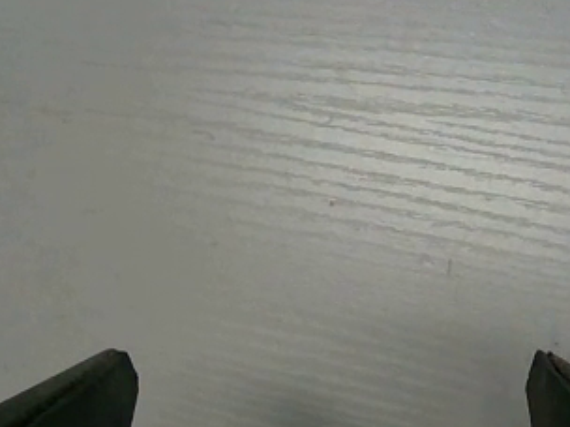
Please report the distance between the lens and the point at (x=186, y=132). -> 22.6 centimetres
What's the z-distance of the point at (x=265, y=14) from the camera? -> 22.2 centimetres
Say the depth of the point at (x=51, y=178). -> 23.7 centimetres
